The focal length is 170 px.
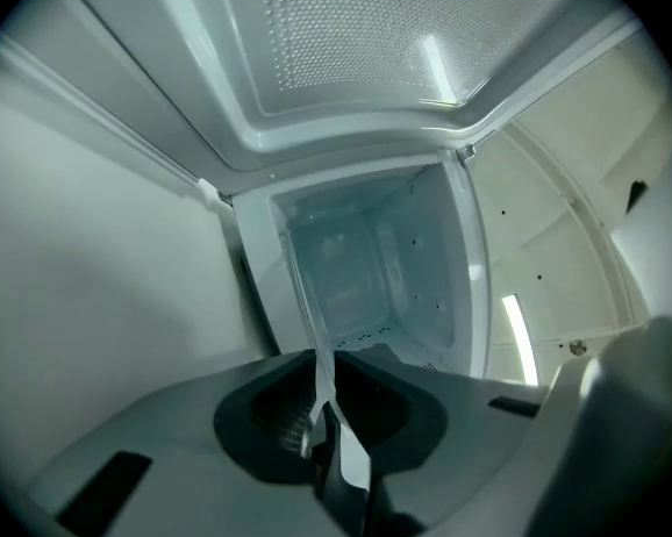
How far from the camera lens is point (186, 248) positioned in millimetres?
83

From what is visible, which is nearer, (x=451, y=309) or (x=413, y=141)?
(x=413, y=141)

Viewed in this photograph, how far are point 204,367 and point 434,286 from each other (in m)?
0.29

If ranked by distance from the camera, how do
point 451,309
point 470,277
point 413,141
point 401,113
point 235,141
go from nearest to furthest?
point 235,141, point 401,113, point 413,141, point 470,277, point 451,309

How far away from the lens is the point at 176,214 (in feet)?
0.26

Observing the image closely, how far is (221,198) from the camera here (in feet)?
0.35

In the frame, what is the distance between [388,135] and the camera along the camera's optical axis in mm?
96

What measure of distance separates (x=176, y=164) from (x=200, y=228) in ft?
0.17

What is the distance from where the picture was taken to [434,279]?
9.94 inches

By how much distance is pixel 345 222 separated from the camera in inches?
15.31

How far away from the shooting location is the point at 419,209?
0.720 ft

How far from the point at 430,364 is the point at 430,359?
1.1cm

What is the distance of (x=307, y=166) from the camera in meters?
0.11

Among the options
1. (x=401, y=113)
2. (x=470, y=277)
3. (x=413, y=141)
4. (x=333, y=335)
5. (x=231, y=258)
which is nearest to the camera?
(x=401, y=113)

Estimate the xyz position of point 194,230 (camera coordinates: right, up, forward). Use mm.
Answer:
(-94, 25, 95)

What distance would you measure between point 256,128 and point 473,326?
26.4 cm

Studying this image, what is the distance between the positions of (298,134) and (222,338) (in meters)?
0.13

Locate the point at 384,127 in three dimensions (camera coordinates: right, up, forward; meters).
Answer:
(0.031, 0.086, 0.088)

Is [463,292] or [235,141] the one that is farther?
[463,292]

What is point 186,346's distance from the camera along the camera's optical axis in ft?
0.21

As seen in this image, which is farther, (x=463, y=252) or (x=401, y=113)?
(x=463, y=252)

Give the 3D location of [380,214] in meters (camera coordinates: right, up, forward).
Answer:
(0.091, 0.109, 0.341)

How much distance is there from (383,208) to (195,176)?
0.989ft
